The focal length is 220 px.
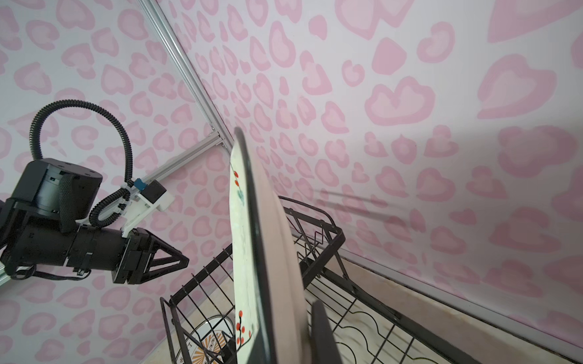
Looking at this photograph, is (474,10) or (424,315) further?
(424,315)

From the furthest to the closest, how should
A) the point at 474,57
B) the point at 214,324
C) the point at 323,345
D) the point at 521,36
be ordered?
the point at 214,324, the point at 474,57, the point at 521,36, the point at 323,345

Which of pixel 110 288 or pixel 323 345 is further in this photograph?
pixel 110 288

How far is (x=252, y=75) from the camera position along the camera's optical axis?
0.529 metres

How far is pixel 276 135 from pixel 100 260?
42.7 centimetres

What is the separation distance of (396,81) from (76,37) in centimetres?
75.0

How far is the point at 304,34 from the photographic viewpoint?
378 mm

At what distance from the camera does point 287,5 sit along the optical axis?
0.373m

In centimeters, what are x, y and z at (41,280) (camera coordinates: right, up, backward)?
(-63.4, -23.4, -55.6)

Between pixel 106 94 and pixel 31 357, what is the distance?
0.661 metres

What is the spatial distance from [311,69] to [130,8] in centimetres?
57.3

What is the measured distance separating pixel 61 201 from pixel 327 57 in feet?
1.376

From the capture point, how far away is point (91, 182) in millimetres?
298

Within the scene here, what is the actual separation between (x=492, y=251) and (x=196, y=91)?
0.803 meters

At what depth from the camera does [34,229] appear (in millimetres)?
273

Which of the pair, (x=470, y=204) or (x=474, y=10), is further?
(x=470, y=204)

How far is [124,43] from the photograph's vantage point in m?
0.615

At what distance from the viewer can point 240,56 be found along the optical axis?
1.708 feet

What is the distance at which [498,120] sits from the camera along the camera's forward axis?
10.08 inches

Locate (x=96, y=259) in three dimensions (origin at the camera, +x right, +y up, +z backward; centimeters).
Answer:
(-27.5, -10.3, -31.1)

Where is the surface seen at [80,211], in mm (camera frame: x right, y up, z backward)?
(-284, -38, -298)

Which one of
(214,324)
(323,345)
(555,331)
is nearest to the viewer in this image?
(323,345)

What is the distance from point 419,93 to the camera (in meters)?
0.301
